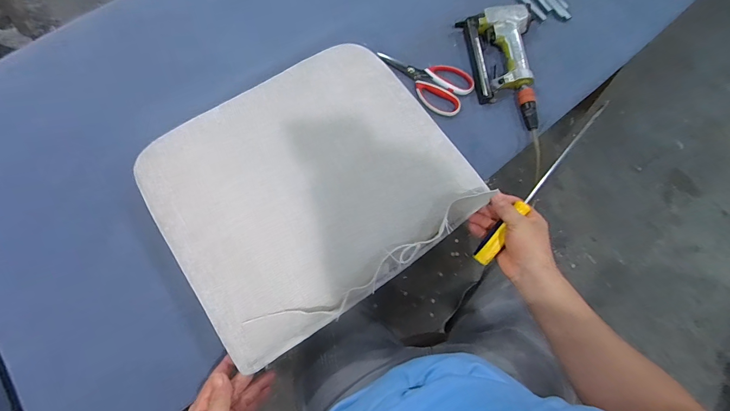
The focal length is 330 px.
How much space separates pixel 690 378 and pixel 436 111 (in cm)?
136.7

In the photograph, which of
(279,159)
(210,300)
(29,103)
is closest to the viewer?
(210,300)

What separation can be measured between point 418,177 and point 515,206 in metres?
0.157

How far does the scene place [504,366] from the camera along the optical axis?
476 millimetres

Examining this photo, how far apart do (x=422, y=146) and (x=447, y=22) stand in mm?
315

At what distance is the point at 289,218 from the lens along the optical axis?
1.527 ft

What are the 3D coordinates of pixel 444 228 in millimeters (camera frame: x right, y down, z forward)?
(111, 32, 457)

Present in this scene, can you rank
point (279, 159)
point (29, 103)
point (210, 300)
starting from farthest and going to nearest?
point (29, 103) > point (279, 159) > point (210, 300)

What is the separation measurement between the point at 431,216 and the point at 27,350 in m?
0.604

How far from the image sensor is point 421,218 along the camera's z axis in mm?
473

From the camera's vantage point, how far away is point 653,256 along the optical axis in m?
1.242

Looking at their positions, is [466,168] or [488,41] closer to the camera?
[466,168]

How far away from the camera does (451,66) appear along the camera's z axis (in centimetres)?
61.1

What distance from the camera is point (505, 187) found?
1.327 meters

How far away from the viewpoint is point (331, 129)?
50.1cm

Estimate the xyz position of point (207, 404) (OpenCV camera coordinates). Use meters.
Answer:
(-0.188, 0.239, 0.395)

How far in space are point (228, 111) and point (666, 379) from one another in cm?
66.6

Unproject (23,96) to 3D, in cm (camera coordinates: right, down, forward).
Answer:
(-57.3, -18.3, 55.1)

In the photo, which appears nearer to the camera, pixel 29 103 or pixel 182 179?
pixel 182 179

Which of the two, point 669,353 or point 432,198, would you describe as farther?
point 669,353

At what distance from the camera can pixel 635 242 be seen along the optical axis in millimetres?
1264

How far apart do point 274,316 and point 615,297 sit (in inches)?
51.70

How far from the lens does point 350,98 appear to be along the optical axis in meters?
0.524
